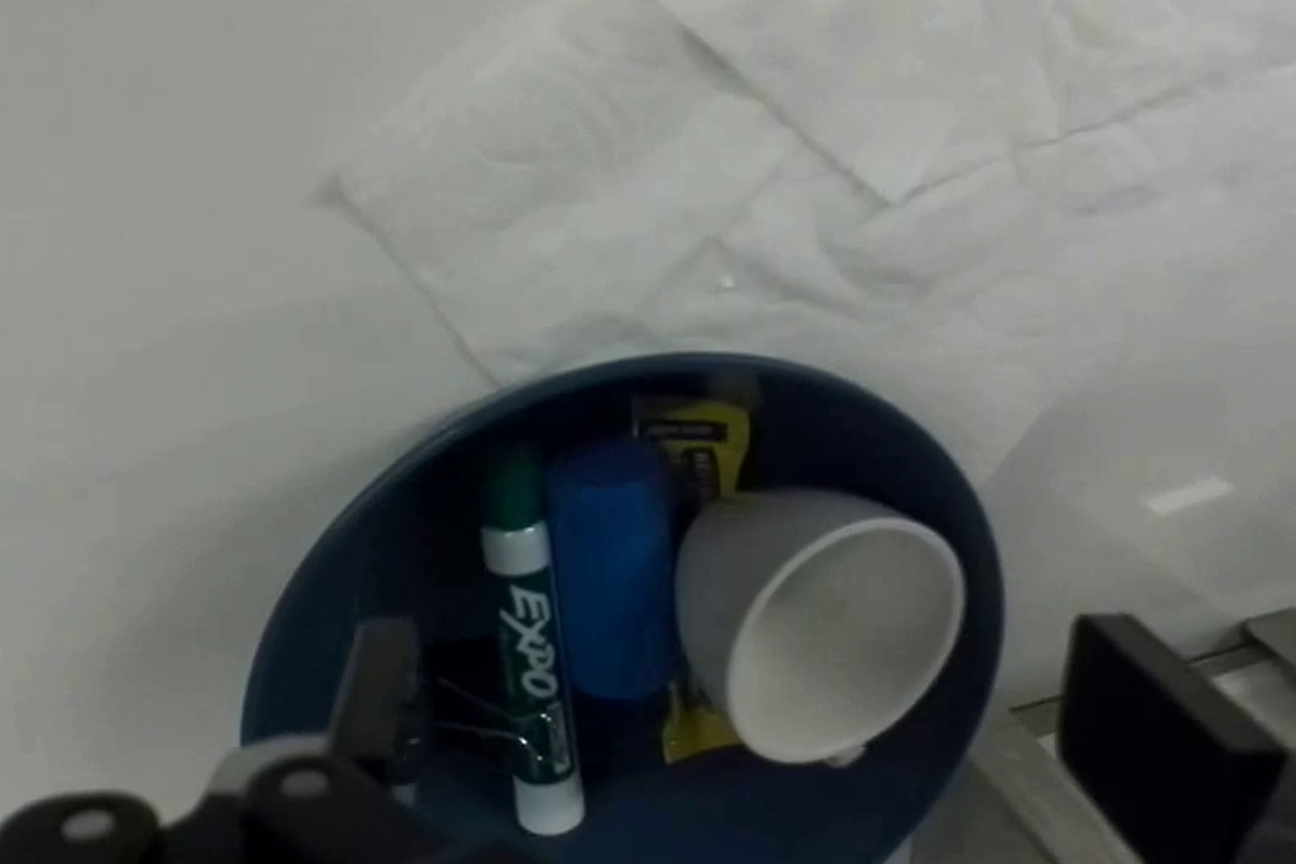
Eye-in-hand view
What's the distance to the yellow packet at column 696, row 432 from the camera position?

29.8 centimeters

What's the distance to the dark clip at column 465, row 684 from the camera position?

32.6 centimeters

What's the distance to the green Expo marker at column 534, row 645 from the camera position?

30.6 centimeters

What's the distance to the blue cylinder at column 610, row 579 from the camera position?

30.0 centimeters

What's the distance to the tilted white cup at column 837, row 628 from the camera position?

28.8 centimeters

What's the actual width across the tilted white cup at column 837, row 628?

6.6 centimeters

